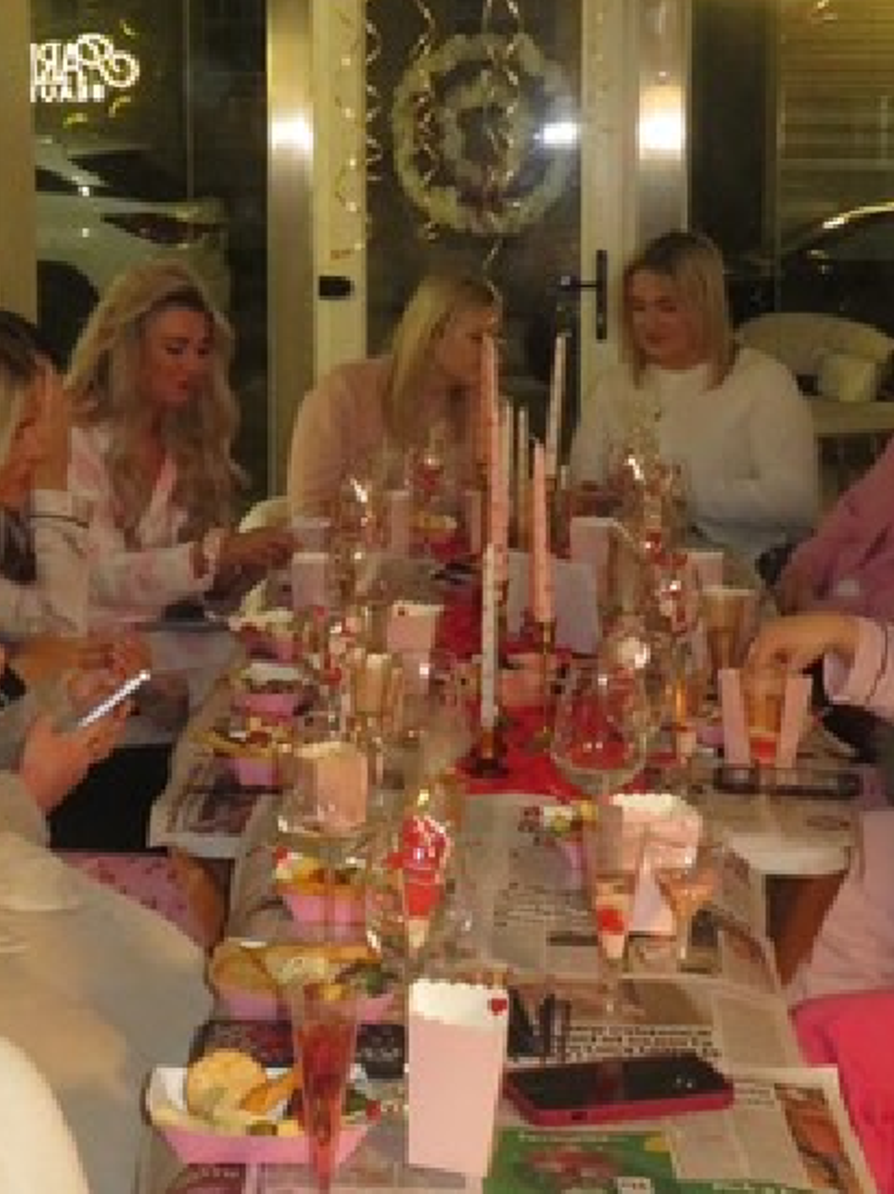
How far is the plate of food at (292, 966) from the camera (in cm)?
211.7
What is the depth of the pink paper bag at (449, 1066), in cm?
177.3
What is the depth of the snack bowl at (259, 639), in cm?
376.5
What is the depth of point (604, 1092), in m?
1.92
